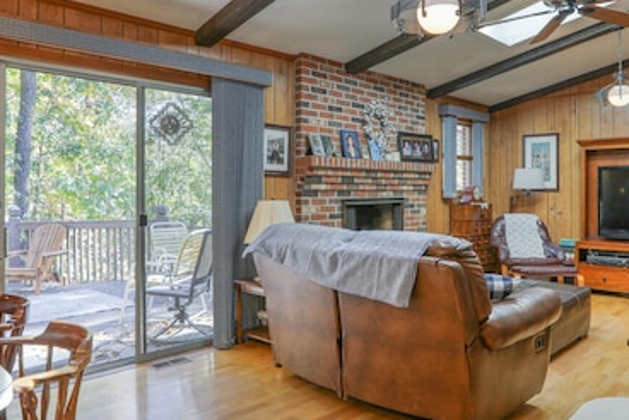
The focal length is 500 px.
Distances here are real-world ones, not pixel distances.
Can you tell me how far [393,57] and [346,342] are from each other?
301 cm

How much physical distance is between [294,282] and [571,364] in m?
2.08

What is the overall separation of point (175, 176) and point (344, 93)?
1.92 meters

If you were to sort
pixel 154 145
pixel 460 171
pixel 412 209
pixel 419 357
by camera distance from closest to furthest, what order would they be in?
pixel 419 357, pixel 154 145, pixel 412 209, pixel 460 171

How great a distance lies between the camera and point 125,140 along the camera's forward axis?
12.0 feet

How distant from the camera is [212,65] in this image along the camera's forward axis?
12.7ft

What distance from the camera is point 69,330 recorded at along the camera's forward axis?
5.57ft

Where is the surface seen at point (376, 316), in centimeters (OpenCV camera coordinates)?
(32, 55, 260)

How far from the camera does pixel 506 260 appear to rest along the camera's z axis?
5.72 metres

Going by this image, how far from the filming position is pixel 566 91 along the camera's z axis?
6.49 metres

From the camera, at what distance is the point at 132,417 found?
280 cm

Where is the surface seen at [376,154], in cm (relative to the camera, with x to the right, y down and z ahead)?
(65, -58, 516)

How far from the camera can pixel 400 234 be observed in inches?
99.8

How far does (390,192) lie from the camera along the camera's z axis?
5346 mm

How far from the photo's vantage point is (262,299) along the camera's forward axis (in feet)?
14.2

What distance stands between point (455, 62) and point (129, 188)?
11.9 feet

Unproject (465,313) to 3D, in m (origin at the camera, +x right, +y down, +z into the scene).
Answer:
(0.69, 0.47, 2.29)

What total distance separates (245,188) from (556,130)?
4.62 m

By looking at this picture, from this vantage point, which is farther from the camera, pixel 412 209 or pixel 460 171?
pixel 460 171

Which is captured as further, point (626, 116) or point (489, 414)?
point (626, 116)

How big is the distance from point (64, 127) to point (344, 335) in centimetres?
230

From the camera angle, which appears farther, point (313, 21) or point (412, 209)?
point (412, 209)

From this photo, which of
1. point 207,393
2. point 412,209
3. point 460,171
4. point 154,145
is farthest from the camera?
point 460,171
